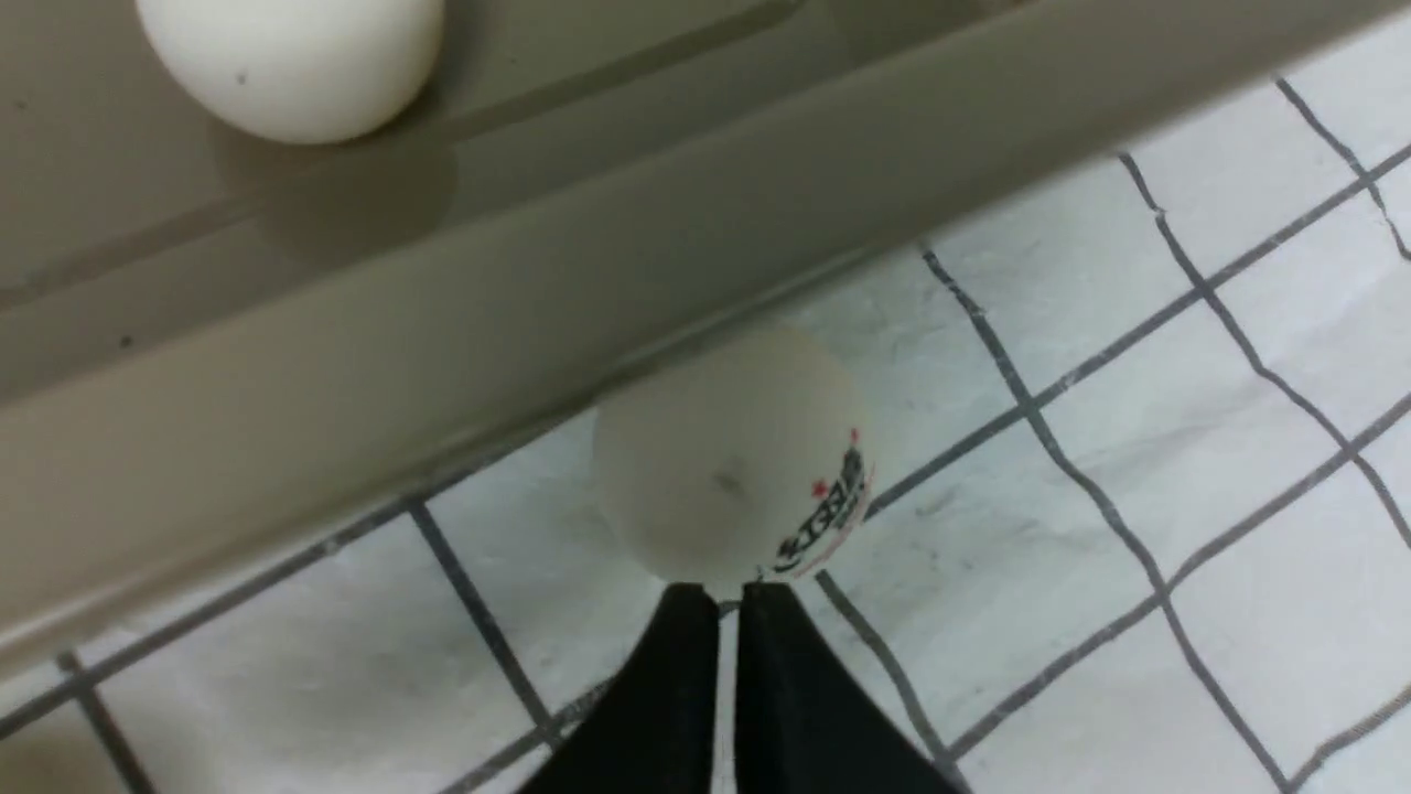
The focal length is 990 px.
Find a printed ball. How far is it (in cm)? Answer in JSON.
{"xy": [733, 457], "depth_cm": 14.7}
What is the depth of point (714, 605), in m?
0.110
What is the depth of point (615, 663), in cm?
14.6
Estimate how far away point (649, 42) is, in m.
0.168
